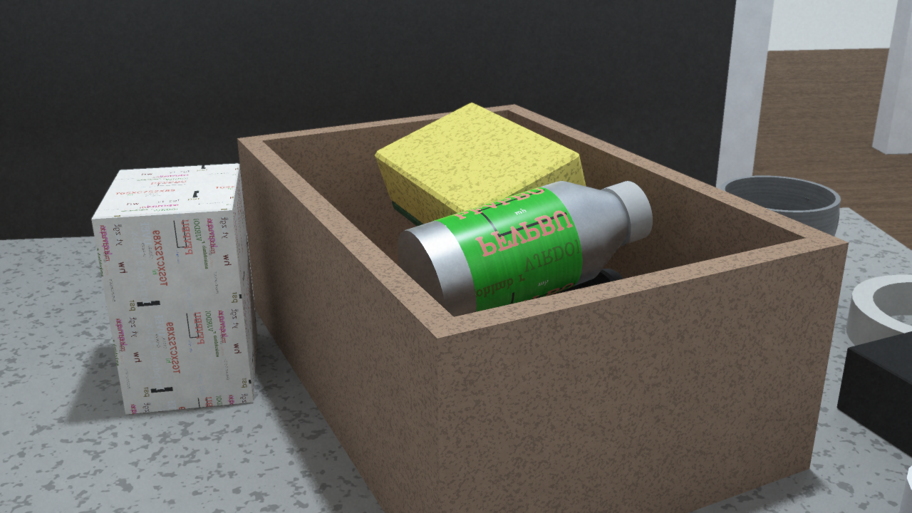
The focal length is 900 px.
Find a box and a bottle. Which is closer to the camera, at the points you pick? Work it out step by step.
Box: at (178, 287), depth: about 46.8 cm
Bottle: at (523, 244), depth: about 40.0 cm
Compare the depths: 40.0 < 46.8
Closer to the camera: bottle
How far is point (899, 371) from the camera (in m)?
0.453
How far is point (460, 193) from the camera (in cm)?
46.3
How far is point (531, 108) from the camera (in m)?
1.077
